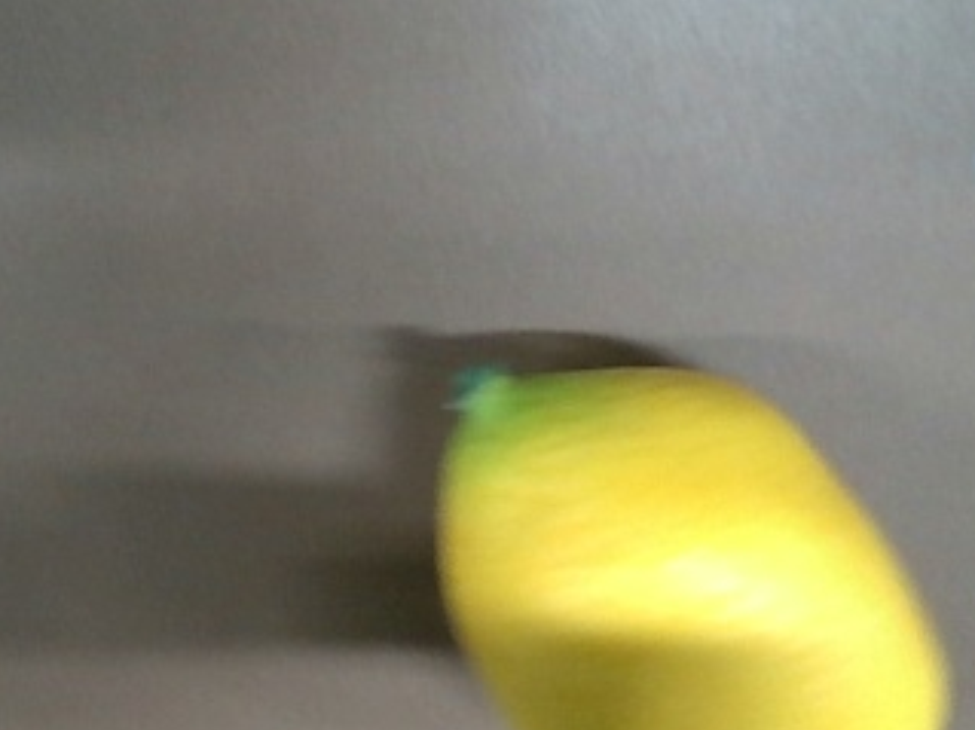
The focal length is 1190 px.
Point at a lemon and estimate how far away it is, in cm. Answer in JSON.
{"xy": [673, 584], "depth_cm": 14.4}
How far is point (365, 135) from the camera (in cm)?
18.4
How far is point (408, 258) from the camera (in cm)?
18.9
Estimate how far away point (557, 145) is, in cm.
18.4
